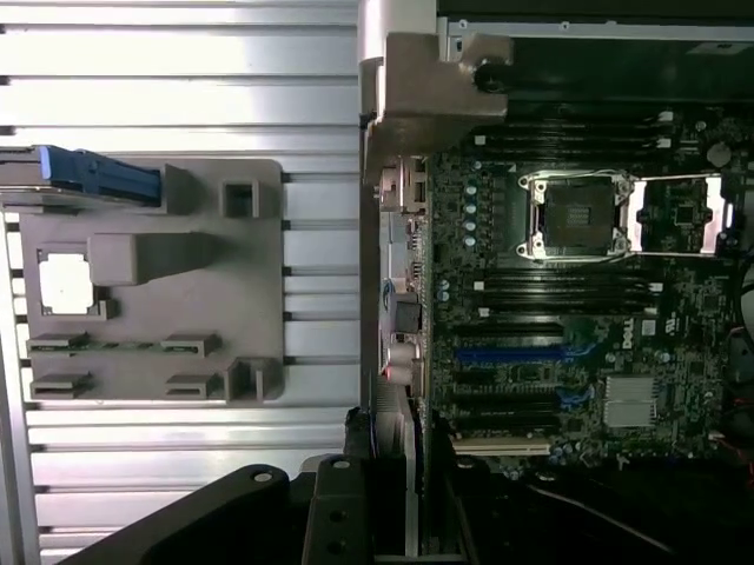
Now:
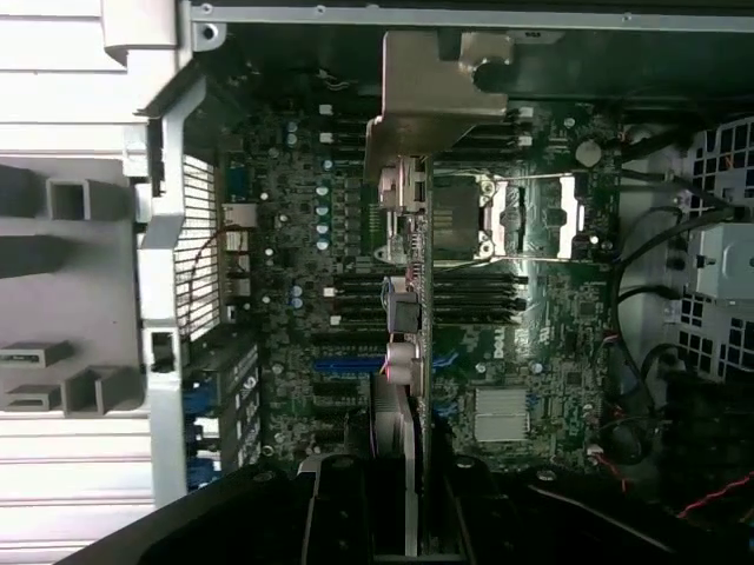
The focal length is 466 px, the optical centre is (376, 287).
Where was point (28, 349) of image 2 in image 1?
[189, 340]
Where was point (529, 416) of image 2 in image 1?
[655, 402]
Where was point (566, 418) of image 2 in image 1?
[687, 405]
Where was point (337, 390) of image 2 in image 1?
[476, 378]
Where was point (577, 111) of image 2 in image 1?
[708, 114]
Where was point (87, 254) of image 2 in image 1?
[238, 251]
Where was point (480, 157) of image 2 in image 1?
[615, 158]
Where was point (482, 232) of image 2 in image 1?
[616, 229]
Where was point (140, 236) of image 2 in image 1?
[286, 233]
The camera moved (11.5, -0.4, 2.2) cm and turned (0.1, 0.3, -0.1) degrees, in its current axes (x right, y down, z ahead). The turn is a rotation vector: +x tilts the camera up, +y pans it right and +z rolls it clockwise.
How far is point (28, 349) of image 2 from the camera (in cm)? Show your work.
Same point in image 1: (189, 340)
Lens distortion: small
Corrected for the turn = (189, 340) rotated by (-0.1, -0.3, 0.1) degrees = (186, 341)
Shift in x = 186 - 28 = 158 px
Pixels from centre = 186 - 376 = -190 px
Depth = (focal length * move right - pixels from centre * move ahead) / shift = (466 * 11.5 - (-190) * 2.2) / 158 = (5359 - (-418)) / 158 = 5777 / 158 = 36.6 cm
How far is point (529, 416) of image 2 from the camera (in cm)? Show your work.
Same point in image 1: (655, 402)
Lens distortion: small
Corrected for the turn = (655, 402) rotated by (-0.1, -0.3, 0.1) degrees = (652, 403)
Shift in x = 652 - 529 = 123 px
Pixels from centre = 652 - 376 = 276 px
Depth = (focal length * move right - pixels from centre * move ahead) / shift = (466 * 11.5 - 276 * 2.2) / 123 = (5359 - 607.2) / 123 = 4751.8 / 123 = 38.6 cm
